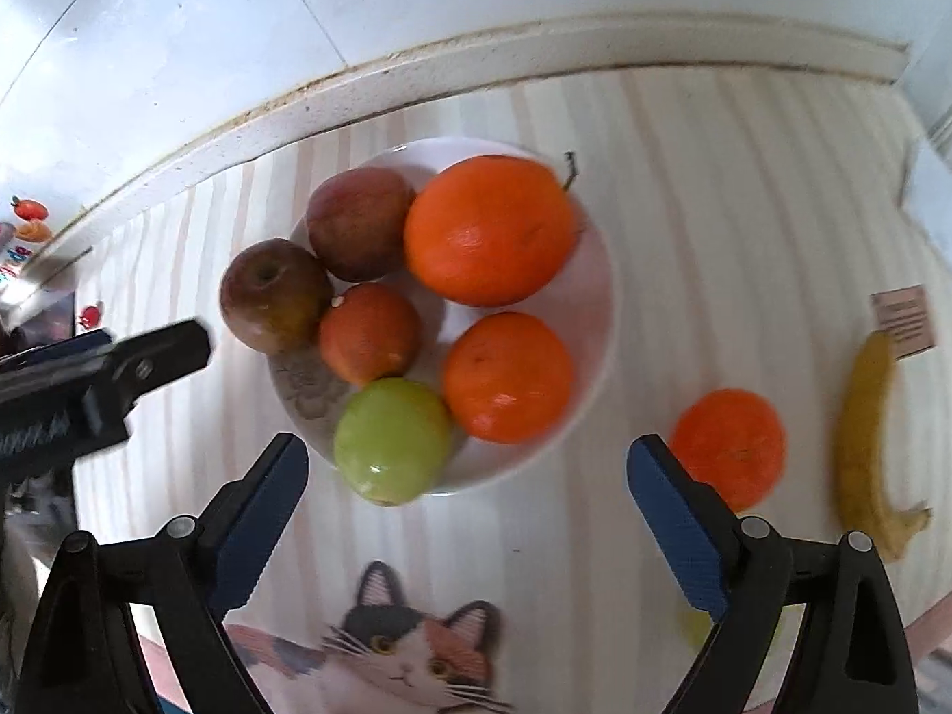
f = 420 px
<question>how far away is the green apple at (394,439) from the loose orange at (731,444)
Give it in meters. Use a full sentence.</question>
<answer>In the real scene, the loose orange at (731,444) and the green apple at (394,439) are separated by 0.154 m, point to point.</answer>
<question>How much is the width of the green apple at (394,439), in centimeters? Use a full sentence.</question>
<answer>The physical width of the green apple at (394,439) comes out to 5.3 cm.</answer>
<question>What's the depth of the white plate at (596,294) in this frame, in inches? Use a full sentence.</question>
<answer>In camera coordinates, the white plate at (596,294) has a depth of 8.4 in.</answer>
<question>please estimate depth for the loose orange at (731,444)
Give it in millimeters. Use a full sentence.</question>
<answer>The distance from the camera to the loose orange at (731,444) is 161 mm.</answer>
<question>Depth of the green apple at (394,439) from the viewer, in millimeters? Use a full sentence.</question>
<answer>From where the picture was taken, the green apple at (394,439) is about 177 mm away.</answer>
